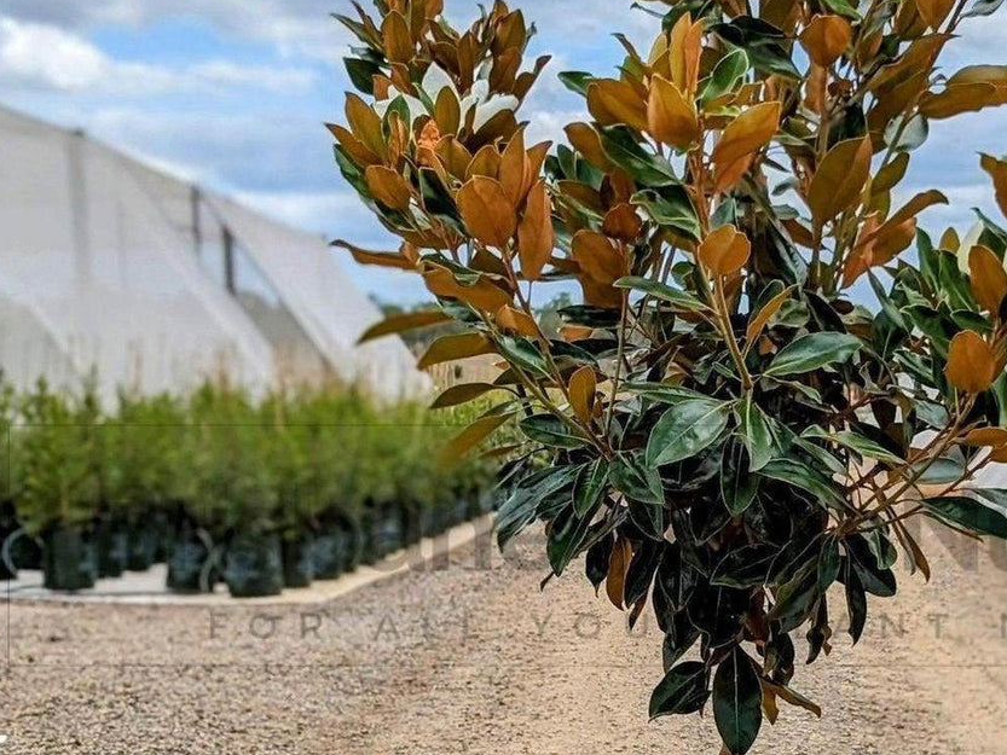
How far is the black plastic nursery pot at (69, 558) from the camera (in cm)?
812.5
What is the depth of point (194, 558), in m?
8.211
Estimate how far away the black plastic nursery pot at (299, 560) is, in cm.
854.7
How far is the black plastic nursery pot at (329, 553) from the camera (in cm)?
883.6
